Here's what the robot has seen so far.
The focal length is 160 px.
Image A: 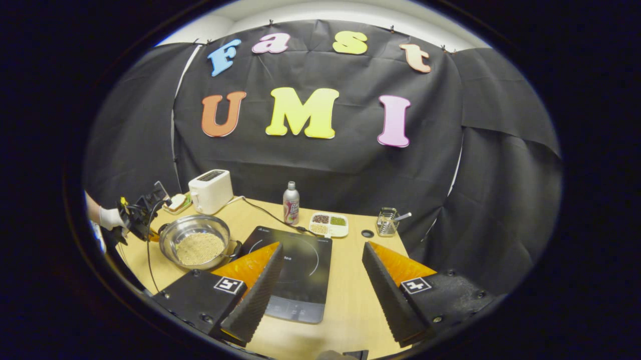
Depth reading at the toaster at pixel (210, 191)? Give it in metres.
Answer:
0.576 meters or so.
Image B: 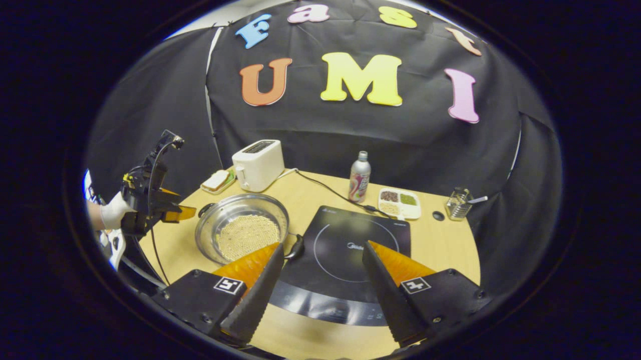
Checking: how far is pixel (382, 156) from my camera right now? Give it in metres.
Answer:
About 0.691 meters from the camera.
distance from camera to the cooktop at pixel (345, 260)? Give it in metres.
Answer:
The cooktop at pixel (345, 260) sits about 0.315 meters away.
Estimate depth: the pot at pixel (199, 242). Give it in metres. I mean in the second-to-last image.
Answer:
Roughly 0.402 meters.
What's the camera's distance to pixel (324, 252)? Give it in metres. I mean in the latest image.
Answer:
About 0.339 meters.
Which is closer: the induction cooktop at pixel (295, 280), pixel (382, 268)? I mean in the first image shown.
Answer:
That would be pixel (382, 268).
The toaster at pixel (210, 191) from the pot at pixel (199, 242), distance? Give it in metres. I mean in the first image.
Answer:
Estimated: 0.266 meters.
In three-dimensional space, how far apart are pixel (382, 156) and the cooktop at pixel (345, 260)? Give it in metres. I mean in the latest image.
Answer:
About 0.551 meters, straight-line.
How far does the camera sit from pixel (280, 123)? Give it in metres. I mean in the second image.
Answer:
Looks like 0.750 meters.
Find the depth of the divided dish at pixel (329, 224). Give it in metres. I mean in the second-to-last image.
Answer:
Somewhere near 0.648 meters.
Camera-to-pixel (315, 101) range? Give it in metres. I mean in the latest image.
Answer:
Somewhere near 0.645 meters.
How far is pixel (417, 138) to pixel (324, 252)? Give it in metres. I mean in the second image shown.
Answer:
Close to 0.625 meters.
